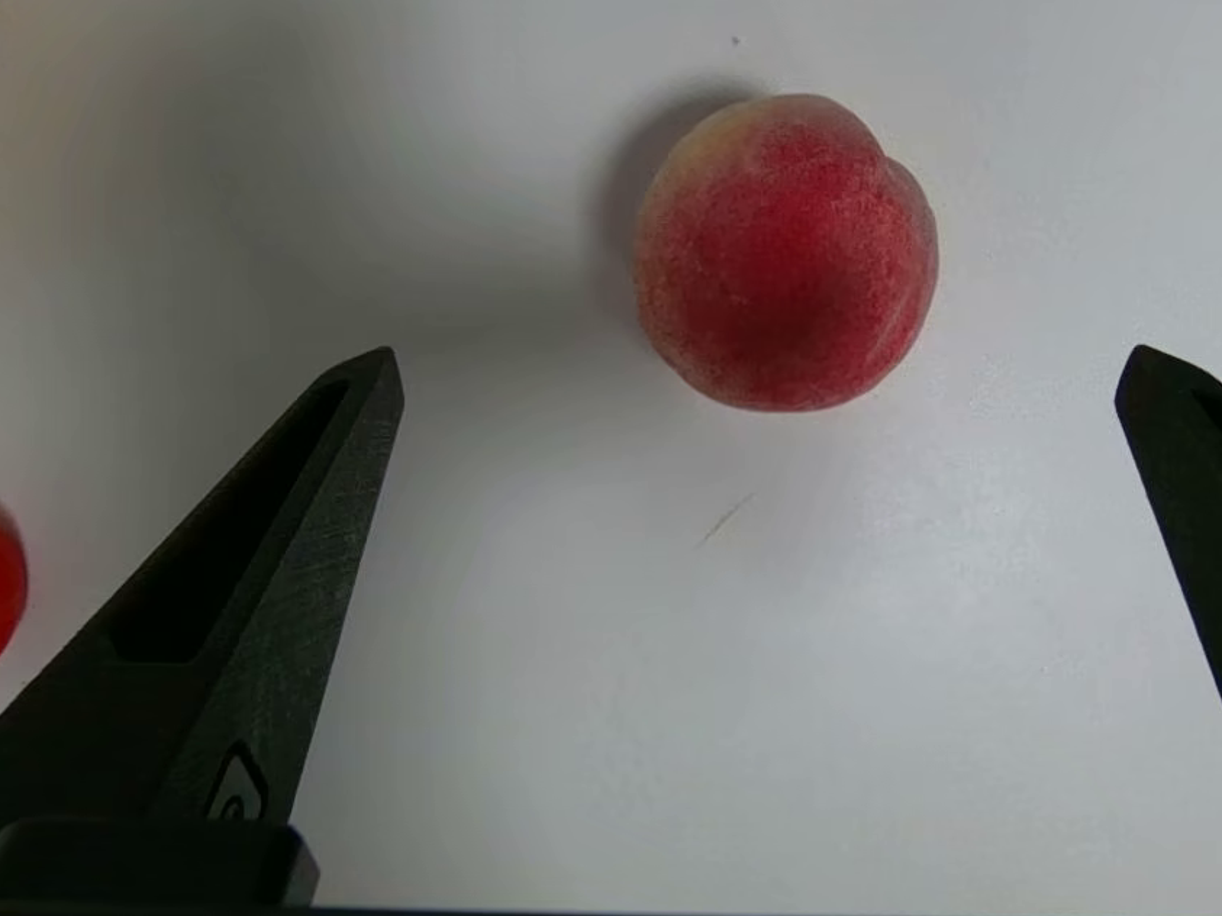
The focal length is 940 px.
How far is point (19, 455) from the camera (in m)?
0.263
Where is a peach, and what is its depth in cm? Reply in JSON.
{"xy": [787, 235], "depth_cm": 19.1}
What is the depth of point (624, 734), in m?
0.277
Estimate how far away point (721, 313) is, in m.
0.200
